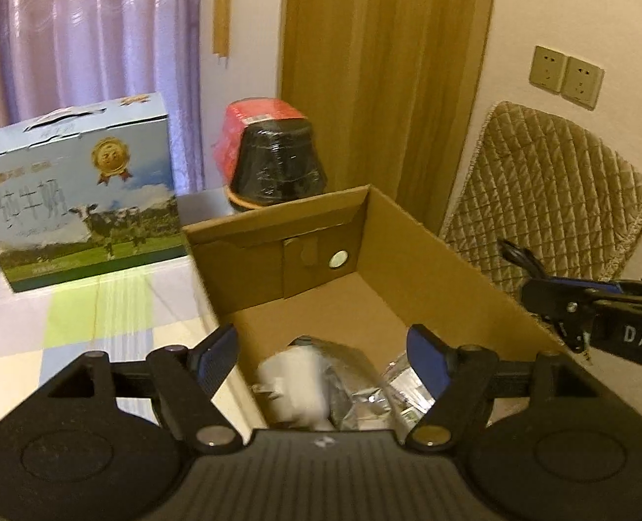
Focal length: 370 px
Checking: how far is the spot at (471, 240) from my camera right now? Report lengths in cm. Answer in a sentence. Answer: Relative to the camera, the spot at (471, 240) sits at a depth of 81.4cm.
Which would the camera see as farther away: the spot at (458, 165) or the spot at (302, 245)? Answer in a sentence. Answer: Depth comparison of the spot at (458, 165) and the spot at (302, 245): the farther is the spot at (458, 165).
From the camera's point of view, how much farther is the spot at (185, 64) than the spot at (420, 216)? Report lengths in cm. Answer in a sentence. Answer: Measured from the camera, the spot at (185, 64) sits behind the spot at (420, 216) by 16.6cm.
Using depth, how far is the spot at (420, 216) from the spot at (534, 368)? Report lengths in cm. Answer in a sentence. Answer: Measured point to point, the spot at (420, 216) and the spot at (534, 368) are 90.6cm apart.
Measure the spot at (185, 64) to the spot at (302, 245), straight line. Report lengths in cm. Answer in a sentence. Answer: The distance from the spot at (185, 64) to the spot at (302, 245) is 109.4cm.
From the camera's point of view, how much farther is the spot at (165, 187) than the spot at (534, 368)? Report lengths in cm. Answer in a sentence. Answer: Compared with the spot at (534, 368), the spot at (165, 187) is farther from the lens by 32.5cm.
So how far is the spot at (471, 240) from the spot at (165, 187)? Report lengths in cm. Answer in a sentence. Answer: The spot at (471, 240) and the spot at (165, 187) are 67.8cm apart.
